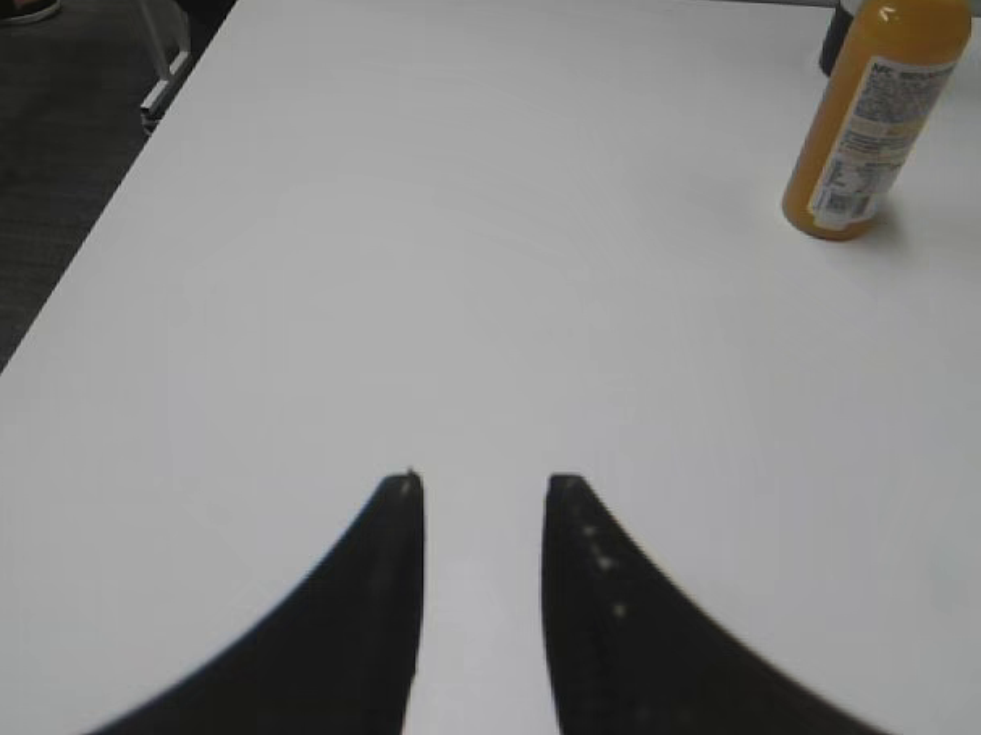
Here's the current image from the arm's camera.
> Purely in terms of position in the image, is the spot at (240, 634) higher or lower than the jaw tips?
lower
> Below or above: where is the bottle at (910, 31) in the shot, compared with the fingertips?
above
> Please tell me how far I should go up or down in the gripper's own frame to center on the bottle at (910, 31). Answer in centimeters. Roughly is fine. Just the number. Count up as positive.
+7
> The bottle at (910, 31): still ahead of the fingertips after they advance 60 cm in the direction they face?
no
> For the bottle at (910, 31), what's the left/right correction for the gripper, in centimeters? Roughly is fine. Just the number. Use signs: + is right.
+21
